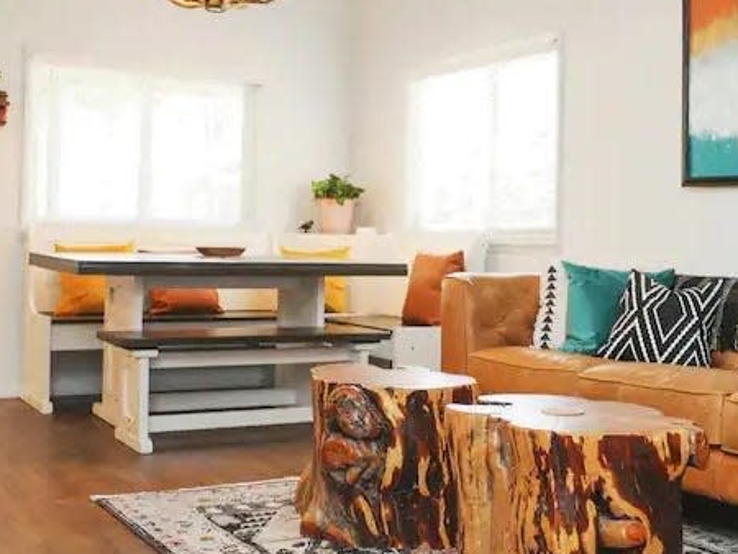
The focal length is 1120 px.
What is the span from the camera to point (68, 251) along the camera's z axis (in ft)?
20.0

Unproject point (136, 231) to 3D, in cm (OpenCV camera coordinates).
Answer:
(-134, -26, 650)

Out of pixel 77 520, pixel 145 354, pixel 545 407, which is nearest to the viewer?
pixel 545 407

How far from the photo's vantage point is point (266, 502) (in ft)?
12.7

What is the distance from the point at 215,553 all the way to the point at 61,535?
55cm

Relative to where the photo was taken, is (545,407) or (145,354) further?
(145,354)

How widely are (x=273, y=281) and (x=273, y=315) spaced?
1.00 meters

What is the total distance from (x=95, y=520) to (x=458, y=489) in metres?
1.40

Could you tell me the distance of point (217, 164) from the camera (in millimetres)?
7219

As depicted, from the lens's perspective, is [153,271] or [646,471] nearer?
[646,471]

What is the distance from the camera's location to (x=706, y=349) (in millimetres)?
4154

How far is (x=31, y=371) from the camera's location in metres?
6.22

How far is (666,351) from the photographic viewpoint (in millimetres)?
4157

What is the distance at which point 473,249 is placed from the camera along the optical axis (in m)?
6.03

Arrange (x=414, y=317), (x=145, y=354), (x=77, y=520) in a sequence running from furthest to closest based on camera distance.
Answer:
1. (x=414, y=317)
2. (x=145, y=354)
3. (x=77, y=520)

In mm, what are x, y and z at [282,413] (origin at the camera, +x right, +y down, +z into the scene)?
(-406, 647, 5361)

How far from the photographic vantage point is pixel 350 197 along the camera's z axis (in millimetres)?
7125

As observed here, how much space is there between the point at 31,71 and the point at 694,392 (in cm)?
450

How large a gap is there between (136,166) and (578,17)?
295 centimetres

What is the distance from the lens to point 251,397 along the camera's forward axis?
5.63m

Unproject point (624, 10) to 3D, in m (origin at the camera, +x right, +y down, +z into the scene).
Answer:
(1.20, -1.25, 5.15)

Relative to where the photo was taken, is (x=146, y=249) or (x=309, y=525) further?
(x=146, y=249)

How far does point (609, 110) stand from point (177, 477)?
8.54 feet
